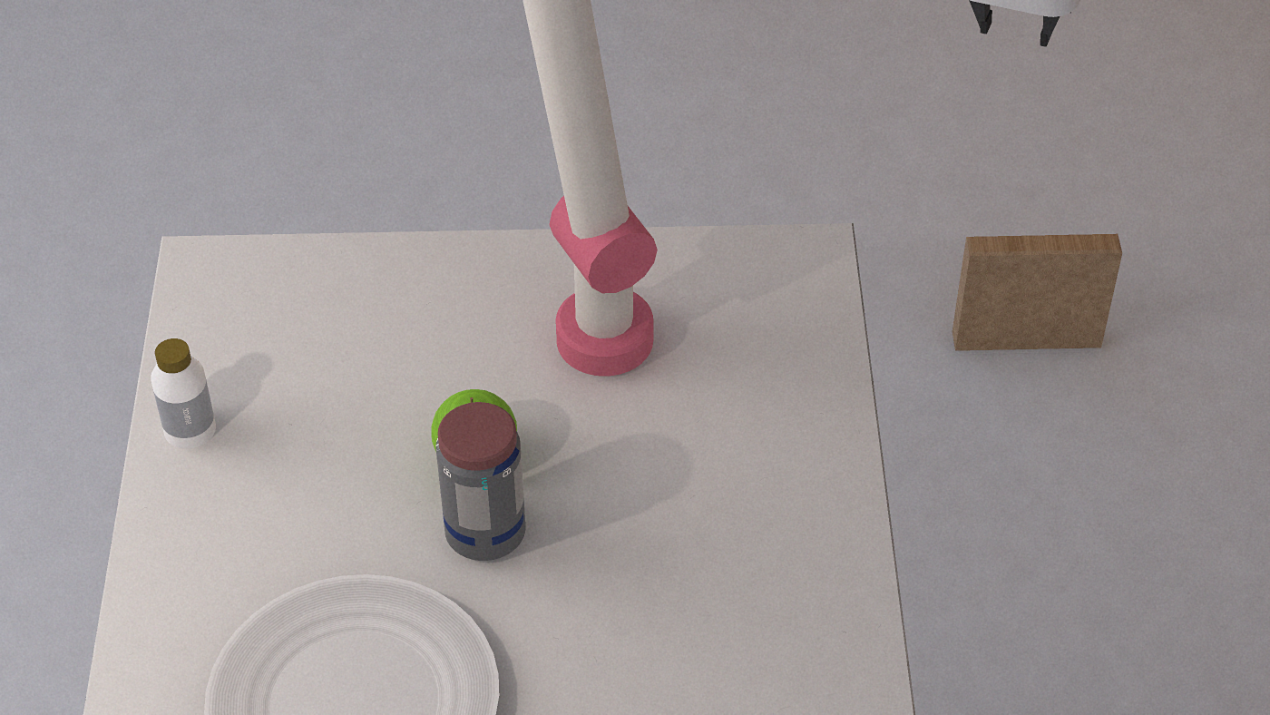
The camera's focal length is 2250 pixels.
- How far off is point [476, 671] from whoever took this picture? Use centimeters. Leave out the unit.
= 187
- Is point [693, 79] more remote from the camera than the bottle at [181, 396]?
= yep
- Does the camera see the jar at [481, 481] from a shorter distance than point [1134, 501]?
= yep
